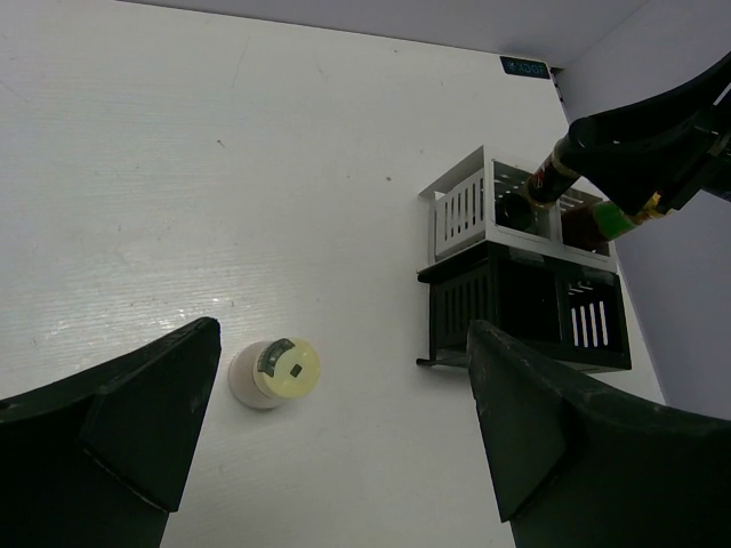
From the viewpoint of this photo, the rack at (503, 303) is 45.0 cm away.
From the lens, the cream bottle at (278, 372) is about 34.2 cm away.
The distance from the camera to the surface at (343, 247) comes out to 51.6 cm.
